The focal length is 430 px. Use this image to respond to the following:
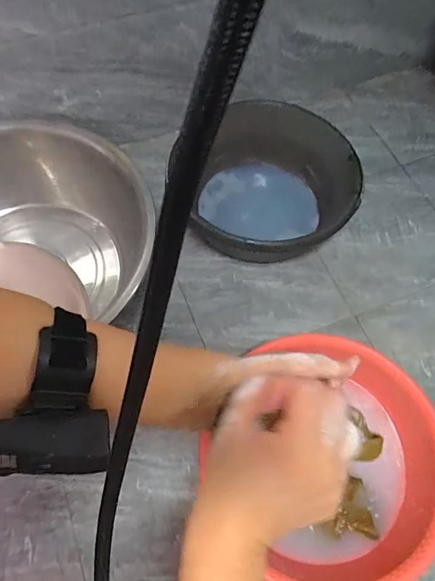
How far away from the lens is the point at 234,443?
261 millimetres

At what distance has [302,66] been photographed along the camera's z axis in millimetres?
1264

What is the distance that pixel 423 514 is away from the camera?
0.65 m

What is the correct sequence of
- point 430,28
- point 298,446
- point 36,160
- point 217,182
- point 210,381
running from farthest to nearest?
point 430,28 → point 217,182 → point 36,160 → point 210,381 → point 298,446

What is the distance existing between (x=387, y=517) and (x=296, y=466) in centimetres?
57.9

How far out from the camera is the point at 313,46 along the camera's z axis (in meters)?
1.21

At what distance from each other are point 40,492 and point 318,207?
817 mm

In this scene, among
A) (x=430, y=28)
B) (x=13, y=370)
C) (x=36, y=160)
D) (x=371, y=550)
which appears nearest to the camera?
(x=13, y=370)

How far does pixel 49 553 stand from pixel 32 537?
0.134ft

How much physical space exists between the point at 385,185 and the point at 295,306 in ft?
1.49

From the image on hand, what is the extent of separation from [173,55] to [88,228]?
50.7cm

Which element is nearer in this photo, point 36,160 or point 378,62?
point 36,160

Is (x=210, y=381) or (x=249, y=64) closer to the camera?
(x=210, y=381)

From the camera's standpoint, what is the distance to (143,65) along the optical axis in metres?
1.14

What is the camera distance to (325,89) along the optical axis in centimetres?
137.3

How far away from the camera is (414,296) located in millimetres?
941

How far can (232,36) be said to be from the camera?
1.11 metres

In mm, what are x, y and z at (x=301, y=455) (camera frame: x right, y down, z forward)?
(46, 91, 238)

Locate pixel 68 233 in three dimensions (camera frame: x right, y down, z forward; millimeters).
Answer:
(-357, -136, 1036)

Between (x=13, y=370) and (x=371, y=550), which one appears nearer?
(x=13, y=370)

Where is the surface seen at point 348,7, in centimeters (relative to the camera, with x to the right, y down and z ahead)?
(33.8, -73.2, 111.8)

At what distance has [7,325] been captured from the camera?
0.860ft

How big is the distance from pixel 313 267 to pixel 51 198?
26.47 inches
